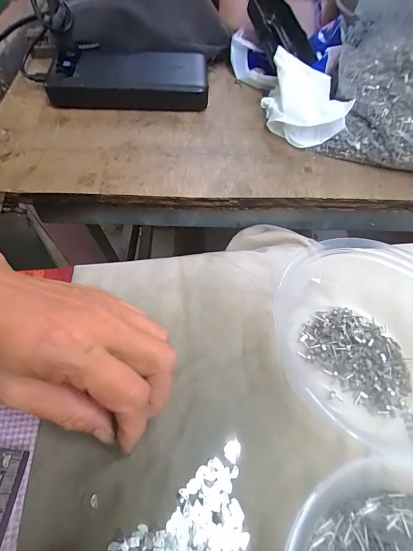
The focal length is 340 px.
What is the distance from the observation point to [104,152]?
30.2 cm

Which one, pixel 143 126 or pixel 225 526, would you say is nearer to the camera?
pixel 225 526

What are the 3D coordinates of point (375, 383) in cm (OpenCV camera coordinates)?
(11.6, 7.4, 22.9)

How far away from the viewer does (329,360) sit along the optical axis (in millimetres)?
235

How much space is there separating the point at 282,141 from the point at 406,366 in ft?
0.728

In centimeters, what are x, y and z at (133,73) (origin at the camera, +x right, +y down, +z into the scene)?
(-7.1, -19.8, 32.9)

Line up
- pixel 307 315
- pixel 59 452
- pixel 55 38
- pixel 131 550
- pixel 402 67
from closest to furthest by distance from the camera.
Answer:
pixel 131 550, pixel 59 452, pixel 307 315, pixel 402 67, pixel 55 38

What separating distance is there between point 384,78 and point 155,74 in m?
0.208

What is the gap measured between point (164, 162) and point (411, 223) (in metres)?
0.256

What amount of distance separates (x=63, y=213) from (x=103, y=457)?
0.217 metres

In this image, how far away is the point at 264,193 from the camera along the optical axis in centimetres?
28.1

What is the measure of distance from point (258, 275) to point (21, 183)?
208mm

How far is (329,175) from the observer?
0.977ft

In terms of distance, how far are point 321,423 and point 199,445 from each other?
0.079m

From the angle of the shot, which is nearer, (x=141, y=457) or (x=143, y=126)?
(x=141, y=457)

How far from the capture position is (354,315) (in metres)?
0.255

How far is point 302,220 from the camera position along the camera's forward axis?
334mm

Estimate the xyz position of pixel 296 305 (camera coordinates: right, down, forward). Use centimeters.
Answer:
(6.9, 2.3, 25.8)

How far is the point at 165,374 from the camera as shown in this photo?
0.173 meters

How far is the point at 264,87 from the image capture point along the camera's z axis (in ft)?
1.158

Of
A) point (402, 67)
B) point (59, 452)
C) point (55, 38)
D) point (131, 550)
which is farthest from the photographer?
point (55, 38)

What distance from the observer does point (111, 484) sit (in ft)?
0.614
